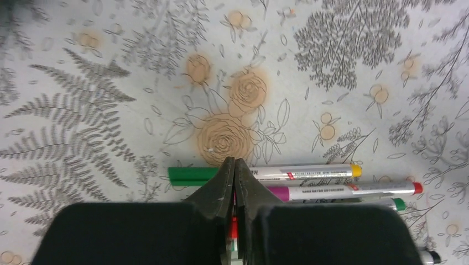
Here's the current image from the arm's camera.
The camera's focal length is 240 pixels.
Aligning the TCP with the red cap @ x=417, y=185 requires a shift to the right.
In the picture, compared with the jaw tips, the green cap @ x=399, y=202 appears lower.
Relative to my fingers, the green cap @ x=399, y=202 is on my right.
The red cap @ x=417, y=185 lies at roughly 18.2 cm from the camera.
